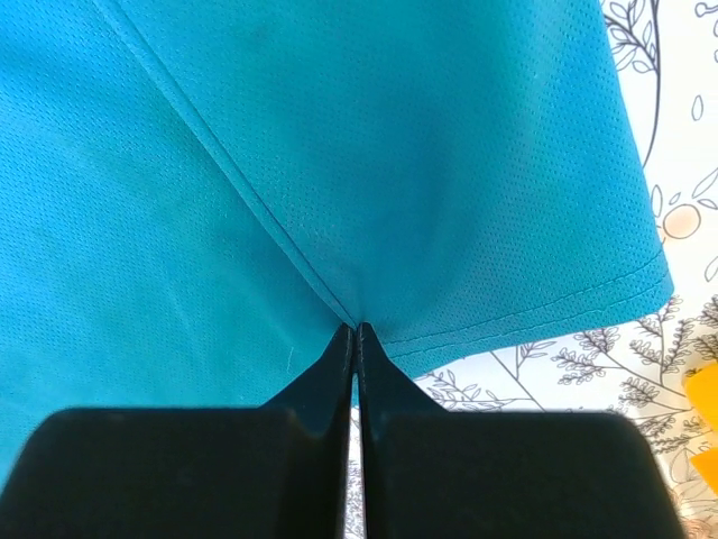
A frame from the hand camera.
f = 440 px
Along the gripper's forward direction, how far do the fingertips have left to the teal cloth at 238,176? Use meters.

0.022

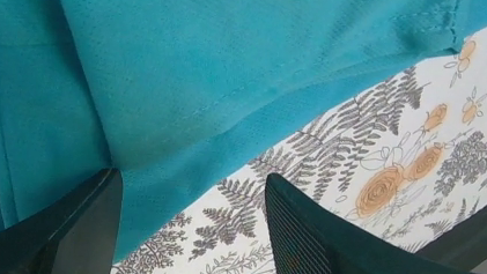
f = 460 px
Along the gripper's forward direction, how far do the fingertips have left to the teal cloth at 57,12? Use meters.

0.019

